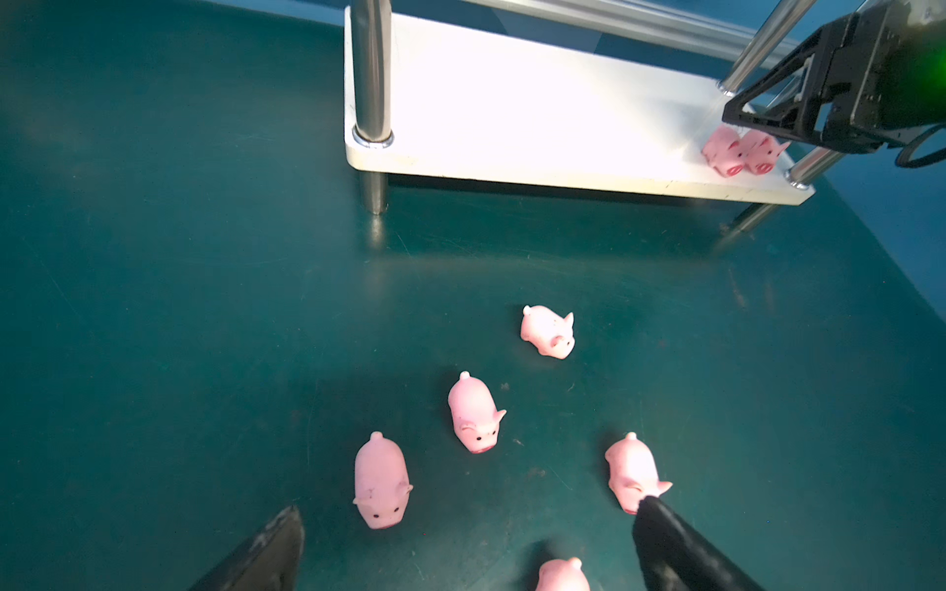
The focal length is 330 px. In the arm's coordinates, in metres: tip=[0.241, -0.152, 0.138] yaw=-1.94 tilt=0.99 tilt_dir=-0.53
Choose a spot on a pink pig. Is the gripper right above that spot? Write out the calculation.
Pink pig: at (382, 487)
Going straight down, the gripper lands at: (413, 520)
Gap right in the image: about -0.021 m
Gap up in the image: about 0.015 m
Image right, in the arm's axes = (cos(yaw), sin(yaw)) = (cos(-1.94), sin(-1.94)) = (-0.361, -0.933)
Image up, in the arm's axes = (-sin(yaw), cos(yaw)) = (0.933, -0.361)
Move = gap right * image right + gap up * image up = -0.021 * (-0.361, -0.933) + 0.015 * (0.933, -0.361) = (0.022, 0.014) m
Target = tip + move = (0.241, -0.152) + (0.022, 0.014) = (0.263, -0.138) m
Distance to move = sqrt(0.022^2 + 0.014^2) = 0.026 m
Lined up (within 0.02 m)? 0.026 >= 0.02, so no
